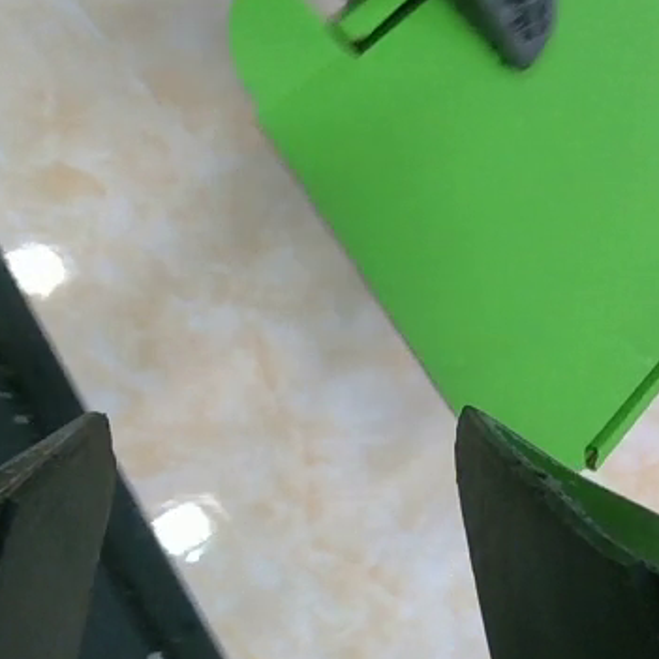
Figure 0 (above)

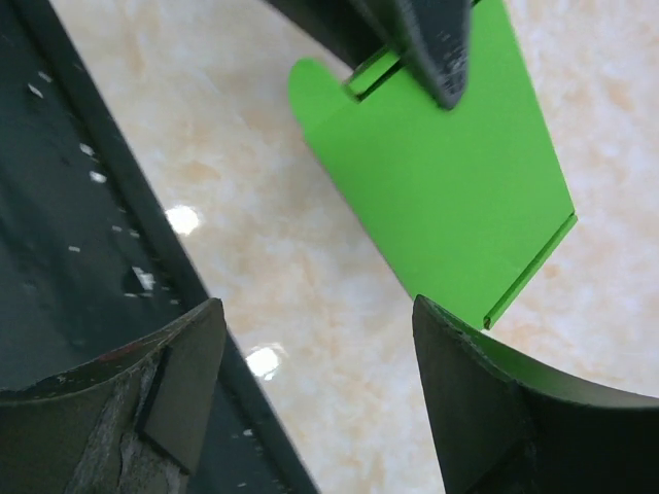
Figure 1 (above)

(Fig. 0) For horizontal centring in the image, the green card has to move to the left.
